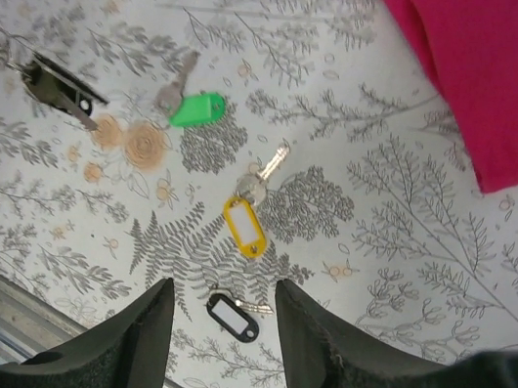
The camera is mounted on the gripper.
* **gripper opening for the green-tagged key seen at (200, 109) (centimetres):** 2.3
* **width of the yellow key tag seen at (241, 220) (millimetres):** 21
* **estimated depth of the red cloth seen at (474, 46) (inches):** 8.4
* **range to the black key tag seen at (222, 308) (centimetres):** 30.6
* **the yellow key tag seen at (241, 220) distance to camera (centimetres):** 29.2
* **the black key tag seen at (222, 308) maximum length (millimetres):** 48
